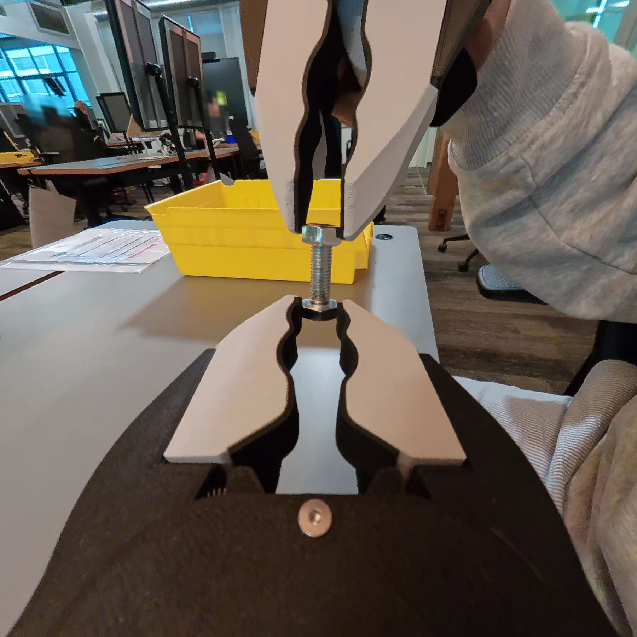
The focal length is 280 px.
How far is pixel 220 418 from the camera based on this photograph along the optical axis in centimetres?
7.2

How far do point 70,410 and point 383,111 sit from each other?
30.4 centimetres

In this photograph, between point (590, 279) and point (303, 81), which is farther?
point (590, 279)

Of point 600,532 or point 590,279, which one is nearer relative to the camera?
point 600,532

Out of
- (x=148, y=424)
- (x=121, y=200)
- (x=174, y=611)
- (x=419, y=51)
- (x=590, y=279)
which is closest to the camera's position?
(x=174, y=611)

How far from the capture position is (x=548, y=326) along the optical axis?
4.714ft

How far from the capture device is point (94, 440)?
21.1cm

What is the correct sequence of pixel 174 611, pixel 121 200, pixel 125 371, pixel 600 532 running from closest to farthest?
pixel 174 611 → pixel 600 532 → pixel 125 371 → pixel 121 200

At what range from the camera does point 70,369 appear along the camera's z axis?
0.914ft

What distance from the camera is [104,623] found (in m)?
0.04

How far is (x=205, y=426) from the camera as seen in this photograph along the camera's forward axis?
0.07m

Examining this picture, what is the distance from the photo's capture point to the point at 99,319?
35.2 cm

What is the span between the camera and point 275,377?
0.276 ft

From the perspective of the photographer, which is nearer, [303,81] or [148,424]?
[148,424]

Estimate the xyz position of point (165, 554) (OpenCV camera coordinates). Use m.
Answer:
(-0.024, 0.038, 0.045)

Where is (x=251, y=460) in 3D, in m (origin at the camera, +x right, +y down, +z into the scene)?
(-0.016, 0.034, 0.067)

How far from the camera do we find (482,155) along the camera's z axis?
19.5cm

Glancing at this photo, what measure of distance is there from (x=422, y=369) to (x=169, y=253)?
55.5 centimetres

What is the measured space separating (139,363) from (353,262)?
0.872 ft

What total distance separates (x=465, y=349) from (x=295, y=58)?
4.659 ft

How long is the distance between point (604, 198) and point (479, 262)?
2.17 meters

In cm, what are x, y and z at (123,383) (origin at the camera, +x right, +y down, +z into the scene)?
(-17.7, 6.0, 25.9)

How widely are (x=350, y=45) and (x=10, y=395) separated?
36.7 cm
